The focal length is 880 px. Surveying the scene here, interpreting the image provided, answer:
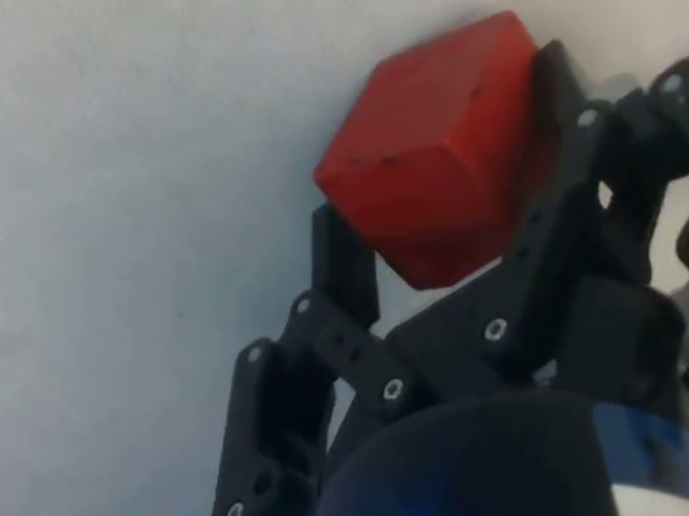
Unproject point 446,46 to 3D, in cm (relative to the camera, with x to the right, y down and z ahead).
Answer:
(2.9, -6.0, 25.2)

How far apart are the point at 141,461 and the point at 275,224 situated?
13.0 cm

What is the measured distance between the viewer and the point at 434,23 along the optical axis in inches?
9.97

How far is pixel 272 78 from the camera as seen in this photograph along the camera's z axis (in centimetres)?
26.2

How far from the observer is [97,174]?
0.915 ft

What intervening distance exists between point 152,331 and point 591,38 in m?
0.18

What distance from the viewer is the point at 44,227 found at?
0.952 feet

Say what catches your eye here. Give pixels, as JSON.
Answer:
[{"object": "block", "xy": [426, 104]}]

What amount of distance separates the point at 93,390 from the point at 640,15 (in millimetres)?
230

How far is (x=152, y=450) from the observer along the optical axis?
1.163 feet

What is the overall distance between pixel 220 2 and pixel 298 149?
2.00 inches

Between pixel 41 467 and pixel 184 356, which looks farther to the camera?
pixel 41 467

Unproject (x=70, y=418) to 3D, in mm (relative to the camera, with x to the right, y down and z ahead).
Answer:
(-106, 62, 342)

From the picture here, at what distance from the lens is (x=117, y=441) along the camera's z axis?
13.79 inches

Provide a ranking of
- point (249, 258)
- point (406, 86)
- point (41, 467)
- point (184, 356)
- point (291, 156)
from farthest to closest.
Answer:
point (41, 467) → point (184, 356) → point (249, 258) → point (291, 156) → point (406, 86)

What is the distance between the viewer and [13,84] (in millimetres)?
260

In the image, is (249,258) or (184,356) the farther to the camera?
(184,356)

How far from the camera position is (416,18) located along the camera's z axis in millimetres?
252
